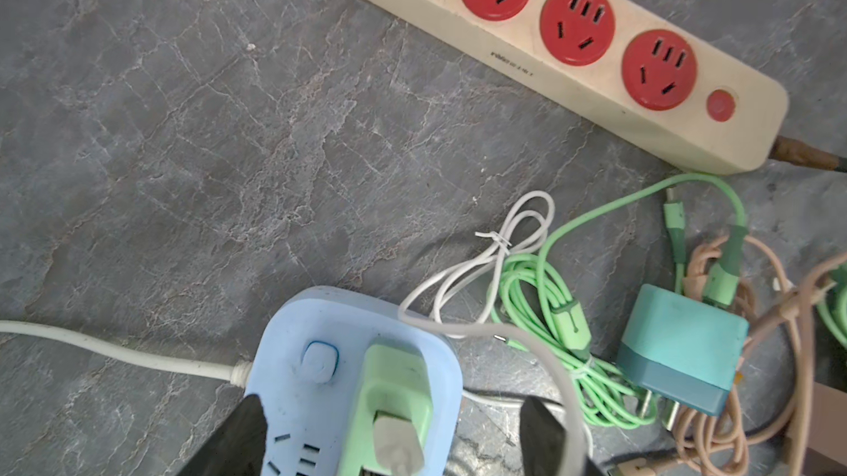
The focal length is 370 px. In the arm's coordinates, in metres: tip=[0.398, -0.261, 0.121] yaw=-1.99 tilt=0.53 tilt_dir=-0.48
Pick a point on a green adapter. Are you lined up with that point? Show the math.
Green adapter: at (393, 397)
Going straight down, the gripper lands at: (389, 364)
Gap right in the image ≈ 0.001 m
Gap up in the image ≈ -0.007 m
Image right, in the arm's axes = (cos(yaw), sin(yaw)) = (cos(-1.99), sin(-1.99)) = (-0.407, -0.913)
Image up, in the arm's axes = (-sin(yaw), cos(yaw)) = (0.913, -0.407)
Move = gap right × image right + gap up × image up = 0.001 × (-0.407, -0.913) + (-0.007) × (0.913, -0.407) = (-0.007, 0.002) m
Goal = tip + move = (0.398, -0.261) + (-0.007, 0.002) = (0.391, -0.259) m
Length of the move = √((-0.007)² + 0.002²) = 0.007 m
Lined up (within 0.02 m)? 0.007 < 0.02, so yes
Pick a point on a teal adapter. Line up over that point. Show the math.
Teal adapter: at (683, 345)
Going straight down, the gripper lands at: (389, 364)
Gap right in the image ≈ 0.134 m
Gap up in the image ≈ -0.004 m
Image right, in the arm's axes = (cos(yaw), sin(yaw)) = (cos(-1.99), sin(-1.99)) = (-0.407, -0.913)
Image up, in the arm's axes = (-sin(yaw), cos(yaw)) = (0.913, -0.407)
Move = gap right × image right + gap up × image up = 0.134 × (-0.407, -0.913) + (-0.004) × (0.913, -0.407) = (-0.058, -0.121) m
Goal = tip + move = (0.398, -0.261) + (-0.058, -0.121) = (0.340, -0.382) m
Length of the move = √((-0.058)² + (-0.121)²) = 0.134 m
Lined up before the move (within 0.02 m)? 0.134 ≥ 0.02, so no
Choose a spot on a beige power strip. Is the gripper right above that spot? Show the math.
Beige power strip: at (543, 23)
Going straight down, the gripper lands at: (389, 364)
Gap right in the image ≈ 0.075 m
Gap up in the image ≈ 0.137 m
Image right, in the arm's axes = (cos(yaw), sin(yaw)) = (cos(-1.99), sin(-1.99)) = (-0.407, -0.913)
Image up, in the arm's axes = (-sin(yaw), cos(yaw)) = (0.913, -0.407)
Move = gap right × image right + gap up × image up = 0.075 × (-0.407, -0.913) + 0.137 × (0.913, -0.407) = (0.095, -0.124) m
Goal = tip + move = (0.398, -0.261) + (0.095, -0.124) = (0.493, -0.385) m
Length of the move = √(0.095² + (-0.124)²) = 0.156 m
Lined up (within 0.02 m)? 0.156 ≥ 0.02, so no
